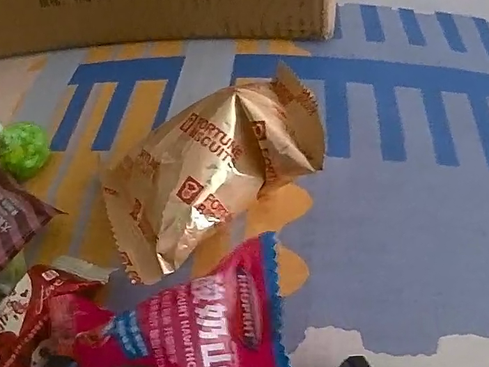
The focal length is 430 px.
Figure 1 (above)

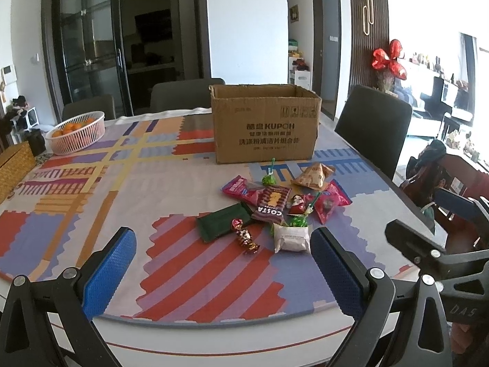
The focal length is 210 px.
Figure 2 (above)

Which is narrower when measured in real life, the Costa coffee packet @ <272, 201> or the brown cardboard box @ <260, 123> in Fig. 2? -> Costa coffee packet
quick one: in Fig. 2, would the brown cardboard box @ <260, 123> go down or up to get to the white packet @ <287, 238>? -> down
